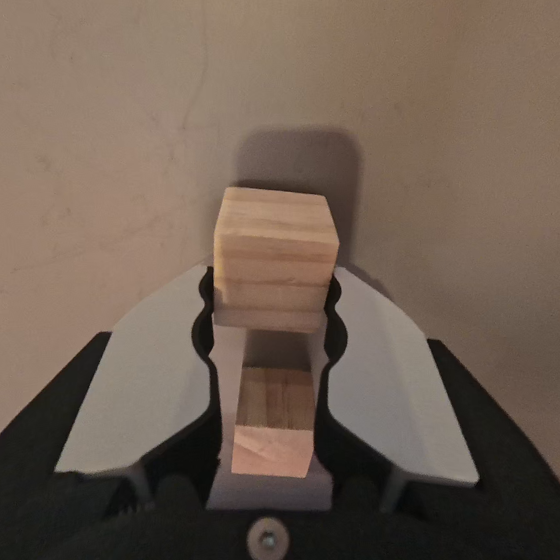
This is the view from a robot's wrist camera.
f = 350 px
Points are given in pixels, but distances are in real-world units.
Based on this photo, what's the distance between point (153, 232) and point (376, 141)?
9.7 cm.
When you look at this photo, can you tell me which of the two, point (108, 284) or point (376, 141), is positioned farther away from the camera that took it?
Point (108, 284).
Tell me if point (153, 232) is farther away than point (474, 11).
Yep.
How far back from the lens is point (256, 262)?
11.3 cm.
How far away from the viewer does point (343, 68) sit?
12.4 cm.
the depth at point (401, 305)?
17.3 cm.
Please compute the straight-line distance between point (343, 68) and point (401, 305).
10.4 cm.
